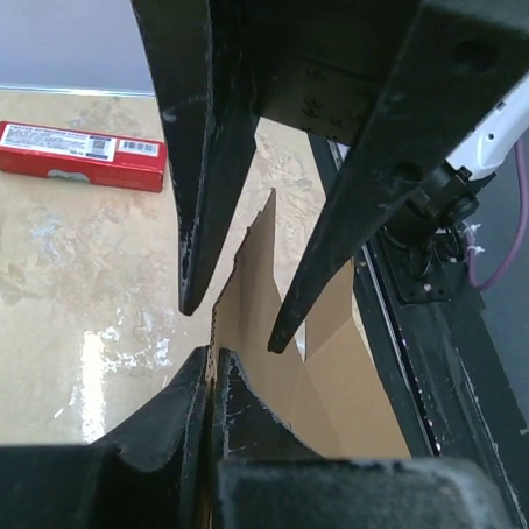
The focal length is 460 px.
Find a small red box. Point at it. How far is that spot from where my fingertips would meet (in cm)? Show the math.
Where the fingertips would meet: at (215, 358), depth ≈ 14.8 cm
Small red box: at (32, 150), depth ≈ 49.3 cm
Forward = object depth − fingertip depth = 49.3 − 14.8 = 34.5 cm
Right of the fingertips ≈ -21.9 cm
Down from the fingertips ≈ -16.9 cm
Straight-line distance = √(forward² + right² + down²) = √(34.5² + (-21.9)² + (-16.9)²) = 44.2 cm
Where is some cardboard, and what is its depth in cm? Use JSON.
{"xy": [330, 396], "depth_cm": 46.2}
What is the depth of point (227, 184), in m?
0.149
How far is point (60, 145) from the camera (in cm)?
50.3
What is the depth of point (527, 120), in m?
0.401
